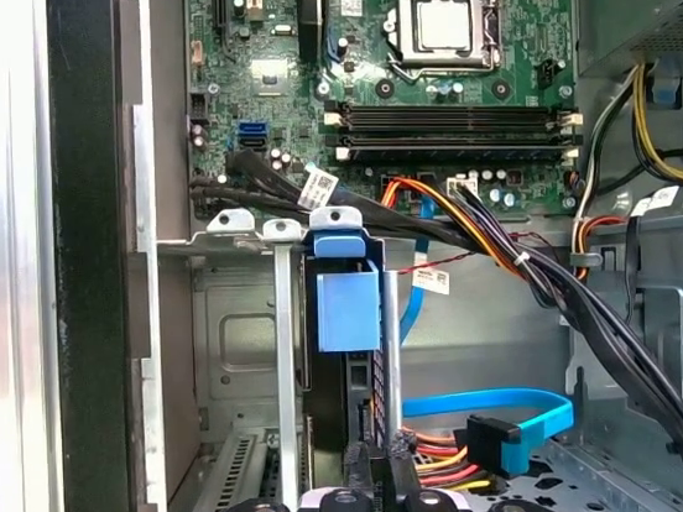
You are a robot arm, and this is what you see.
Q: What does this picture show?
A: It shows the inside of a computer case from above, with a green motherboard, bundles of cables, blue plastic parts and a metal frame, and part of a gripper at the bottom edge.
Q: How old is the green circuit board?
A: Can't tell from the photo.
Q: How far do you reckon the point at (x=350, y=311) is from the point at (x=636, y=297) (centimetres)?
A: roughly 20.3cm
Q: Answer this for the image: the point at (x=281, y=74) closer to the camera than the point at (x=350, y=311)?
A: no
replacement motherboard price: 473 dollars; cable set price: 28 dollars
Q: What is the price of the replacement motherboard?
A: 473 dollars
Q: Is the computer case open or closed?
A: The case is open, so its inside parts can be seen.
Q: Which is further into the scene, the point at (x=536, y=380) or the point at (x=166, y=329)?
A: the point at (x=536, y=380)
